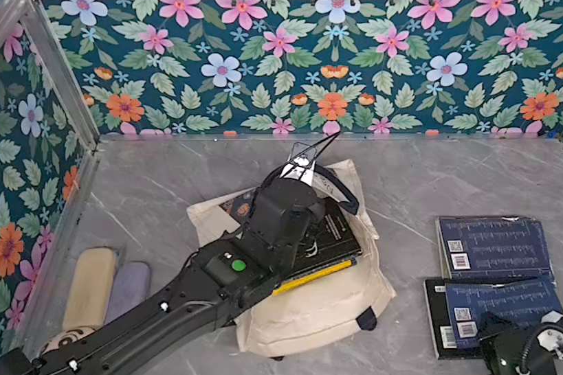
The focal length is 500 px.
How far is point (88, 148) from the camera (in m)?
1.262
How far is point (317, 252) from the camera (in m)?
0.970
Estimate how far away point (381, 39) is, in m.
1.061
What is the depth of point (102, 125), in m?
1.241
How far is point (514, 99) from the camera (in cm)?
118.2
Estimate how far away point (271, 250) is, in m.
0.573
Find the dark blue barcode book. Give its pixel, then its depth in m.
(502, 246), 0.972 m
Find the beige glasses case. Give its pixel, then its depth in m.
(94, 275), 0.954 m
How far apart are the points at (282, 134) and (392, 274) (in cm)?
46.5
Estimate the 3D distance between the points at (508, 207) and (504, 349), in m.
0.502
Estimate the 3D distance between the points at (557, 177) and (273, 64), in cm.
69.7
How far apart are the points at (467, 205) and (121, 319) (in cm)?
81.7
